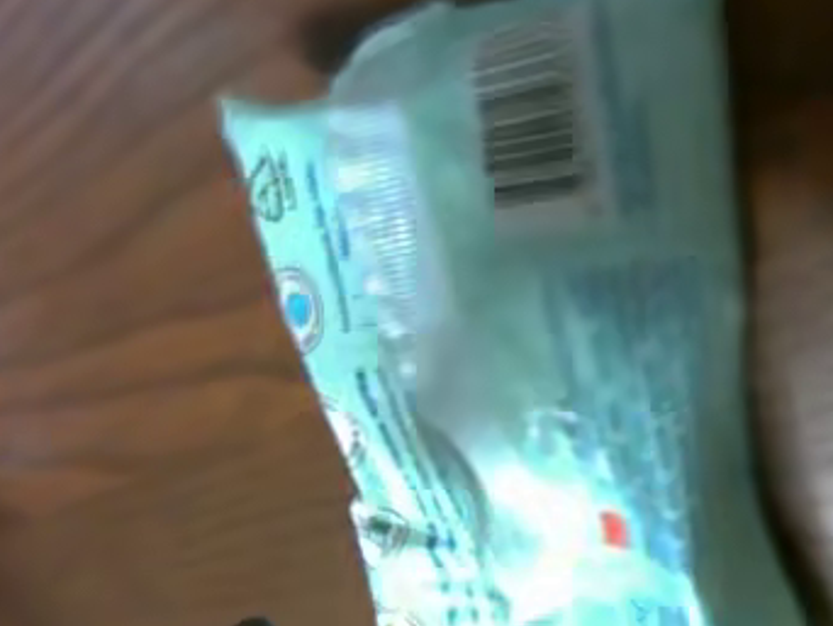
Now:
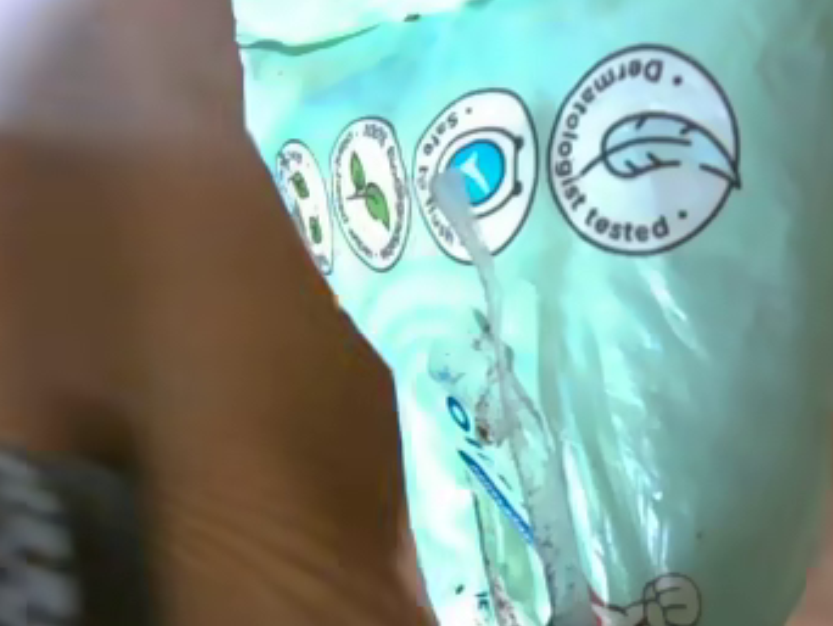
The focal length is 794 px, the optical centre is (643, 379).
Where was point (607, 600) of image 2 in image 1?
moved
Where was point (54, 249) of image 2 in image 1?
out of view
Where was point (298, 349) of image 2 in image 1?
out of view
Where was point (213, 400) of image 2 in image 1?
out of view
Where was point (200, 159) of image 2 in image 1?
out of view
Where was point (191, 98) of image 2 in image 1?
out of view
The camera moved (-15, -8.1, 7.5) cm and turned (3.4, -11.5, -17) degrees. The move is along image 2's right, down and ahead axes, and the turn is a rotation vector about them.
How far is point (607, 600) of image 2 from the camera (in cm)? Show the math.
Same point in image 1: it moved, so can't triangulate
Depth by eye ≈ 6.8 cm
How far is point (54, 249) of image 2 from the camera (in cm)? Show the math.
Same point in image 1: out of view, so can't triangulate
Depth by eye ≈ 51.9 cm
